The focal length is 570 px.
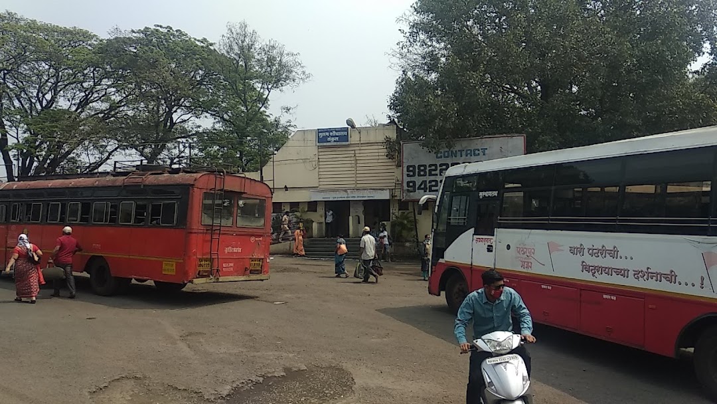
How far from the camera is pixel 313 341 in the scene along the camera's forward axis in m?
8.64

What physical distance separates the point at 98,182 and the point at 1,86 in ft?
68.9

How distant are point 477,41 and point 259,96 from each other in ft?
57.0

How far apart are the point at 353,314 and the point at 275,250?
59.6 feet

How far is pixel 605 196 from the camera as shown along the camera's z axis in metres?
7.73

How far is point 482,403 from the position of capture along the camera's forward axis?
14.8 ft

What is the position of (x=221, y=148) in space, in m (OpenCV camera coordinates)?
(-8.15, -3.18, 33.69)

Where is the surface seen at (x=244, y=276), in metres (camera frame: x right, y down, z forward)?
(-2.61, 1.71, 12.98)

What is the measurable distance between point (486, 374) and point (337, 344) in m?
4.35

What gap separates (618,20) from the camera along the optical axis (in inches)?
768

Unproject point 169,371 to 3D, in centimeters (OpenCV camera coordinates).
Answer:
(-231, 206, 692)

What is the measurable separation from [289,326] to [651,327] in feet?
18.3

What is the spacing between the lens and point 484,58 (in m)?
20.5

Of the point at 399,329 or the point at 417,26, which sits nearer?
the point at 399,329

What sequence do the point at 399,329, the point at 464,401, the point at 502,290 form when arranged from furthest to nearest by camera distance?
the point at 399,329 → the point at 464,401 → the point at 502,290

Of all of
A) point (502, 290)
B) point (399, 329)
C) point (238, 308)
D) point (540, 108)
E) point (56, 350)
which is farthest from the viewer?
point (540, 108)

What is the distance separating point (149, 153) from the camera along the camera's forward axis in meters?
32.1

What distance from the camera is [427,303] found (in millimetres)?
13016

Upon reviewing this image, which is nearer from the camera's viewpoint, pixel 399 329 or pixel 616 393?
pixel 616 393

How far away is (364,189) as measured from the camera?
2833 centimetres

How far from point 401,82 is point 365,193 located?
707cm

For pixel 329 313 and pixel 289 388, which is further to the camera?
pixel 329 313

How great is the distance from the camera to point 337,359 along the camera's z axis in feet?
24.8
